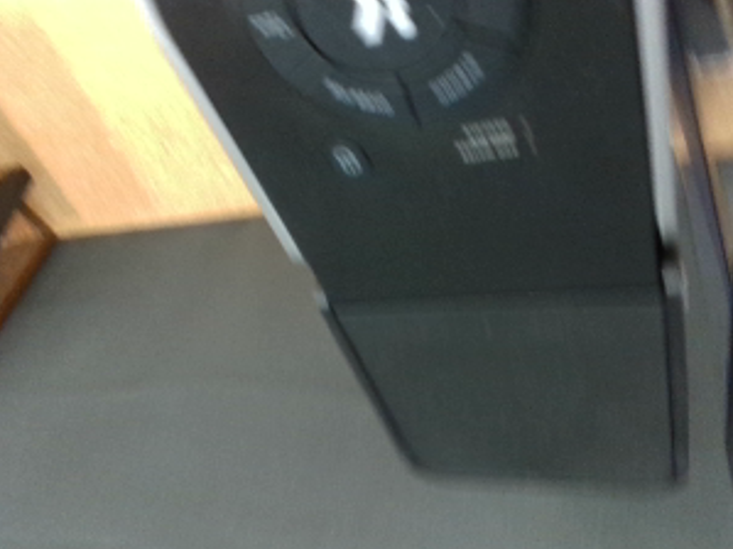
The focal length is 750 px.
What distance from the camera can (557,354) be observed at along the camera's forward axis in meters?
0.26

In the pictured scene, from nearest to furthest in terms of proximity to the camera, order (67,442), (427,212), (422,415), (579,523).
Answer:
(427,212)
(422,415)
(579,523)
(67,442)

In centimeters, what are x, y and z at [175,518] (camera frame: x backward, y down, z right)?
(-49.6, 16.0, -12.6)

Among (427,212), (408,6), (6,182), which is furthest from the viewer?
(6,182)

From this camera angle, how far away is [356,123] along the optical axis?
7.84 inches

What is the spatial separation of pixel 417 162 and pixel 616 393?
122 mm

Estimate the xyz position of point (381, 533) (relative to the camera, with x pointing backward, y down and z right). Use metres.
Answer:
(-0.442, 0.152, 0.009)

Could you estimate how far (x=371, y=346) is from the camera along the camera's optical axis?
28.1 cm

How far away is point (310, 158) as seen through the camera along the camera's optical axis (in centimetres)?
21.3

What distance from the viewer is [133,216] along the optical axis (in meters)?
0.74

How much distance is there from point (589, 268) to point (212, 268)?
0.49m

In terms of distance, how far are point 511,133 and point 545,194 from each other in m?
0.02

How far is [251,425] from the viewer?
529 millimetres

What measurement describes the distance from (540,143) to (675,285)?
0.220 ft

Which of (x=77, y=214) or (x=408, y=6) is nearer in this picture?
(x=408, y=6)

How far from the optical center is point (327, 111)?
19.8cm

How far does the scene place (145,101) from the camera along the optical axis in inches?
24.64

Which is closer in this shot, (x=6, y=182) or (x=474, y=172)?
(x=474, y=172)

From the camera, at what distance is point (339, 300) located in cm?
26.3

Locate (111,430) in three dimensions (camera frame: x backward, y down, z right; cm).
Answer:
(-57.2, 11.8, -19.3)

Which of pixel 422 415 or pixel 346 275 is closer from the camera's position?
pixel 346 275

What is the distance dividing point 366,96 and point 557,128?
0.05 m

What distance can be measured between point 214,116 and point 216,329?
1.364 ft
